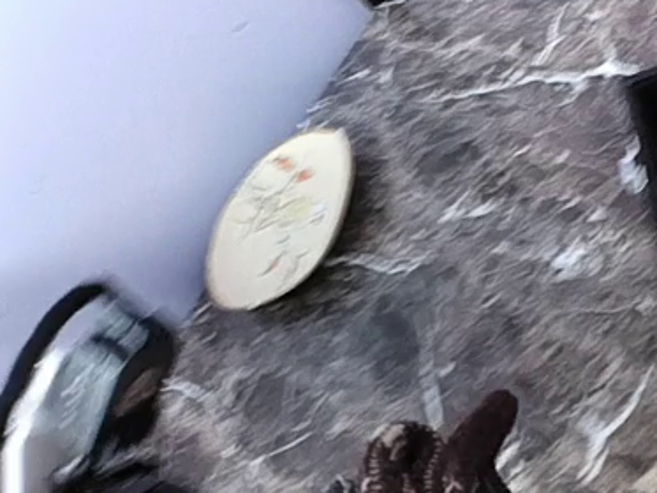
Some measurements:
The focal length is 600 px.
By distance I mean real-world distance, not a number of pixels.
dist pixel <386, 391> to pixel <103, 361>? Reply in plain English.
=> roughly 280 mm
dist pixel <191, 293> to pixel <407, 74>? Reply in plain English.
=> roughly 360 mm
dist pixel <4, 249> to pixel <53, 356>? Reply in plain English.
=> roughly 485 mm
